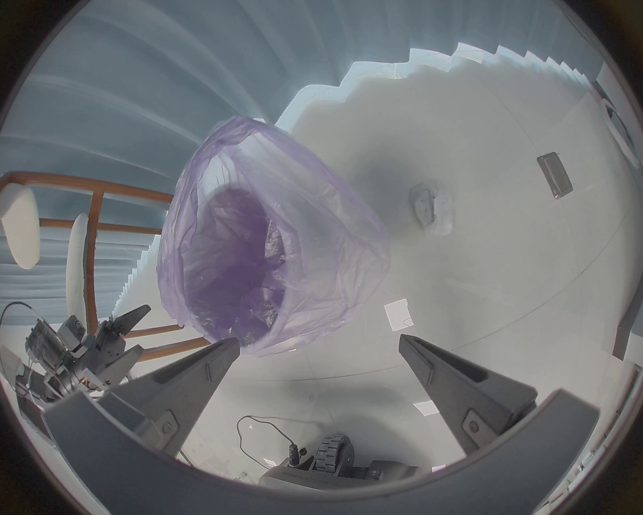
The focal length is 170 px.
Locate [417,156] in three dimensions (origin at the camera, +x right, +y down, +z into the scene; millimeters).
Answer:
(214, -224, 323)

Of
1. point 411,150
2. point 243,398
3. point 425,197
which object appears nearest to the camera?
point 425,197

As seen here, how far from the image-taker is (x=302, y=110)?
1.398 feet

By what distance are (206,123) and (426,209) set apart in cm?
58.8

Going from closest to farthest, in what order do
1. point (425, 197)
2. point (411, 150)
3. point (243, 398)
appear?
point (425, 197) → point (411, 150) → point (243, 398)

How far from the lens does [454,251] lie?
30.1 centimetres

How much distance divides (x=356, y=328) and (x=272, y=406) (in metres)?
0.423

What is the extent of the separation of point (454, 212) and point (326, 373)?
0.481 metres

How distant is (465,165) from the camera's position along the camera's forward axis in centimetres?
28.3

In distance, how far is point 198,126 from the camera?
0.339 metres

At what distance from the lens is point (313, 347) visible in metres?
0.413

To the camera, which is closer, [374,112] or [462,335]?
[462,335]

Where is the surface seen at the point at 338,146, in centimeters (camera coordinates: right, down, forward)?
(4.2, -27.9, 39.0)

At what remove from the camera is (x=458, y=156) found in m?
0.288

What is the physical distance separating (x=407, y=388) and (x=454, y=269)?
29.2 centimetres

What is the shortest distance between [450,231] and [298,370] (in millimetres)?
502

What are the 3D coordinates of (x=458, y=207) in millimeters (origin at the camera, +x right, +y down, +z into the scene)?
(286, -105, 296)

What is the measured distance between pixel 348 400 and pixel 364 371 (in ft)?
0.353

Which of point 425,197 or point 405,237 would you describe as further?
point 405,237

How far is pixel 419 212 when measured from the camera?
0.957 ft

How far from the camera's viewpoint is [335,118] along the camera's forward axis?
1.280ft

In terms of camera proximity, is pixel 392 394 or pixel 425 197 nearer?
pixel 425 197

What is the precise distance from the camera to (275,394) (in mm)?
456
